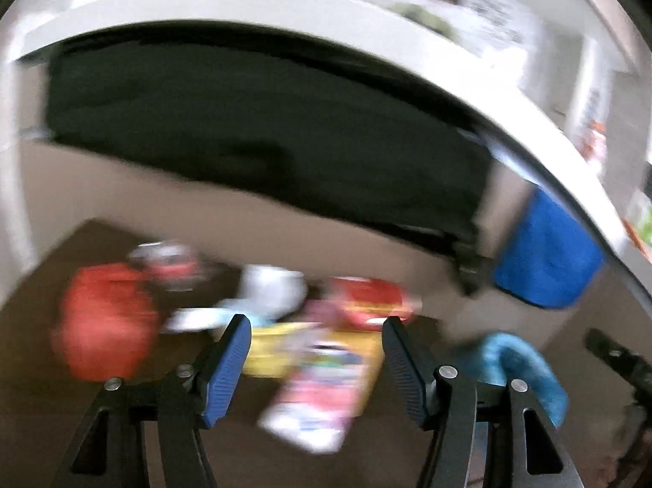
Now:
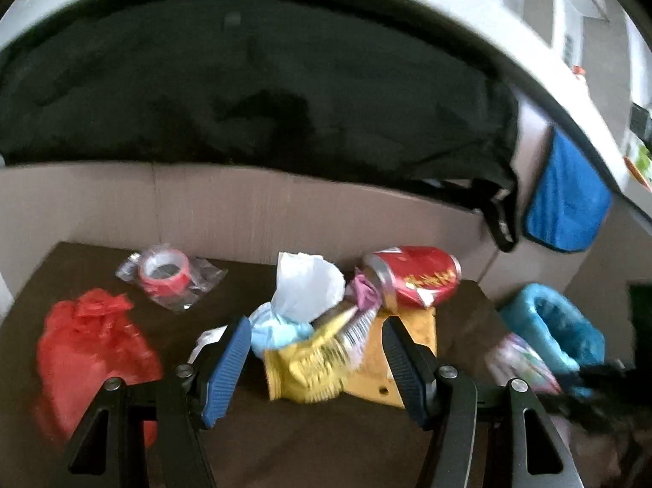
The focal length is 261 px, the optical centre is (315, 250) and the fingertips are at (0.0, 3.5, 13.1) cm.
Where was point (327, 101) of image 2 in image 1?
[311, 153]
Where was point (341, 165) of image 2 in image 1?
[320, 204]
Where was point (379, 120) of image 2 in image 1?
[355, 171]
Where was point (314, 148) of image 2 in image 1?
[297, 187]
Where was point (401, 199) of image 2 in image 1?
[371, 237]
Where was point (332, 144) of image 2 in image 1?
[313, 186]
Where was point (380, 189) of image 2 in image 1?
[353, 227]
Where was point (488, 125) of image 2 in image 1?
[457, 182]
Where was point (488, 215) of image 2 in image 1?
[458, 261]
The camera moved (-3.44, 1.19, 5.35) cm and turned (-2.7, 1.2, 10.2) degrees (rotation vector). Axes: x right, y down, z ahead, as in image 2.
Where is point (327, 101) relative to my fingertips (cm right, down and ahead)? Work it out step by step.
In image 1: (311, 153)
Lens distortion: too large to triangulate
Depth by eye ≈ 17.7 cm
Right of the camera ≈ 1.0 cm
Down from the camera ≈ -11.4 cm
From the fingertips = (right, down, depth) − fingertips = (1.0, -11.4, 17.7) − (0.0, 3.5, 13.1) = (1.0, -14.9, 4.6) cm
Between the fingers? no
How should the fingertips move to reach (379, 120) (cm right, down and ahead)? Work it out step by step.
In image 1: (355, 171)
Lens distortion: too large to triangulate
Depth by eye ≈ 19.3 cm
Right of the camera ≈ 5.4 cm
Down from the camera ≈ -10.8 cm
From the fingertips = (right, down, depth) − fingertips = (5.4, -10.8, 19.3) − (0.0, 3.5, 13.1) = (5.4, -14.3, 6.2) cm
Between the fingers? no
